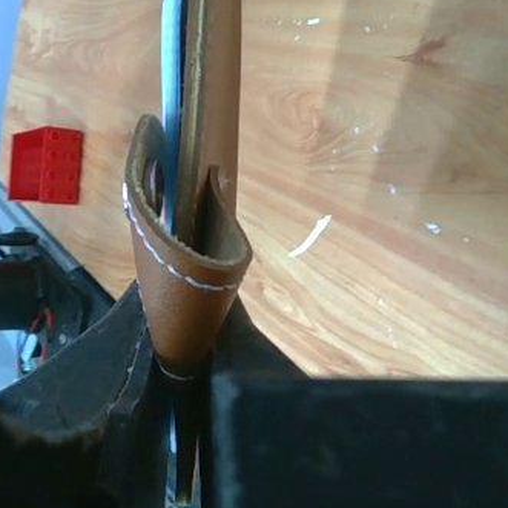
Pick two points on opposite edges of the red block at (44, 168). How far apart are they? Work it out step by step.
Physical span ~ 6.4 cm
Opposite edges: (42, 202), (48, 125)
Span in the image = sqrt((48 - 42)**2 + (202 - 125)**2) = 77 px
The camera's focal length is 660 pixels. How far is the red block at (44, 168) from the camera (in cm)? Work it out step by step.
Distance = focal length * physical span / span in the image = 660 * 6.4 / 77 = 54.9 cm
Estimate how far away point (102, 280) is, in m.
0.508
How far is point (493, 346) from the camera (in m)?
0.231
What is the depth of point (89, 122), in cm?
55.2
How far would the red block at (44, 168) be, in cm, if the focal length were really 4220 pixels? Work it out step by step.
Distance = focal length * physical span / span in the image = 4220 * 6.4 / 77 = 350.8 cm
